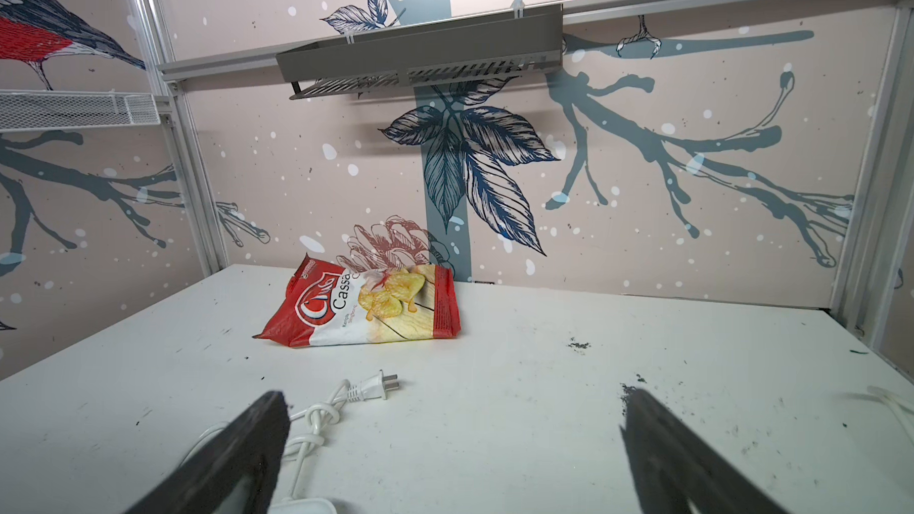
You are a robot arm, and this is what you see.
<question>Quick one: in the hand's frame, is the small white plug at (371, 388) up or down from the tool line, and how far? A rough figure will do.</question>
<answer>down 0.25 m</answer>
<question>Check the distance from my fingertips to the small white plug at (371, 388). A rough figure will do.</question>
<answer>0.34 m</answer>
